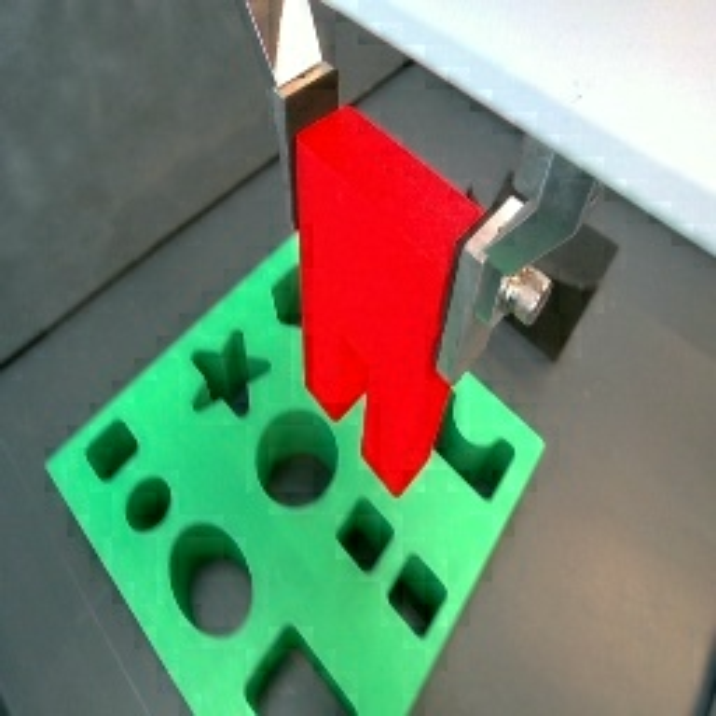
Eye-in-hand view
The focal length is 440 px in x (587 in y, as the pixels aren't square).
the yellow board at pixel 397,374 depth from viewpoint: Not visible.
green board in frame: Yes.
